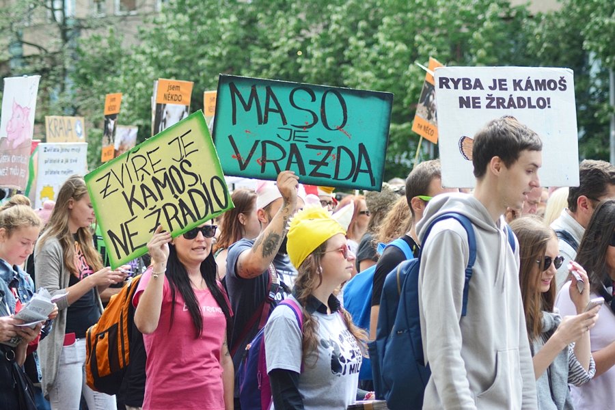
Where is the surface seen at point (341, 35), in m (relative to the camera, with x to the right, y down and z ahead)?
(0.93, -4.66, 26.27)

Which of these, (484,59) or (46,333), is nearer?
(46,333)

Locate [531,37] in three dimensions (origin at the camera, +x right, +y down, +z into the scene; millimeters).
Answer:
(5848, -4366, 24906)

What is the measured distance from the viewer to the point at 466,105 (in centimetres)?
520

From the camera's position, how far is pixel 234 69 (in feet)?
91.8

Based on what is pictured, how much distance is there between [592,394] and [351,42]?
68.0ft

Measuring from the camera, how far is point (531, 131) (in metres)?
3.54

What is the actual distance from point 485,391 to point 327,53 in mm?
23305

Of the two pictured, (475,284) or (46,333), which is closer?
(475,284)

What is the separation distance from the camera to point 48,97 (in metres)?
29.8

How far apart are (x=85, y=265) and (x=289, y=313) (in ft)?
9.19

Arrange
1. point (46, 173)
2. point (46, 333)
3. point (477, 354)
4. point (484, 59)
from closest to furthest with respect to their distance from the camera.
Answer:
point (477, 354) → point (46, 333) → point (46, 173) → point (484, 59)

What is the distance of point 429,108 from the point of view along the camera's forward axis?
34.8 feet

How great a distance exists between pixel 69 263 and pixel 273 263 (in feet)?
5.77

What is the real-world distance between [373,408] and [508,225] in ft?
3.37

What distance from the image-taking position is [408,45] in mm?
24891

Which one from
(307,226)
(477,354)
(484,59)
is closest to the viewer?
(477,354)

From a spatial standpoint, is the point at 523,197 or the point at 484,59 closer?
the point at 523,197

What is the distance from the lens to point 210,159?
4453mm

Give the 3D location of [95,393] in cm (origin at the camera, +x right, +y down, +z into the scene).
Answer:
(-140, 125, 631)

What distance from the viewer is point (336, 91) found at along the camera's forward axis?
16.0 ft

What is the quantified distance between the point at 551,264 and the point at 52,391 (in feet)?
11.7

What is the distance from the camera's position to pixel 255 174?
4.80 m
